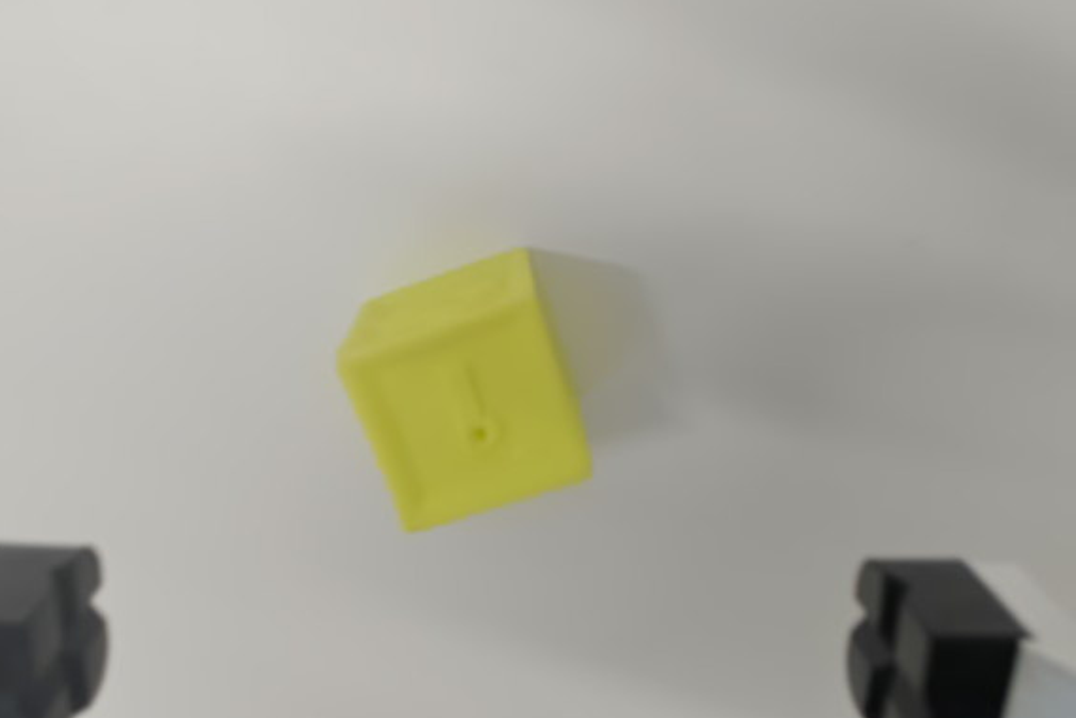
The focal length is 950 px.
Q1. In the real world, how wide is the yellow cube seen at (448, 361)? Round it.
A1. That'd be about 5 centimetres.

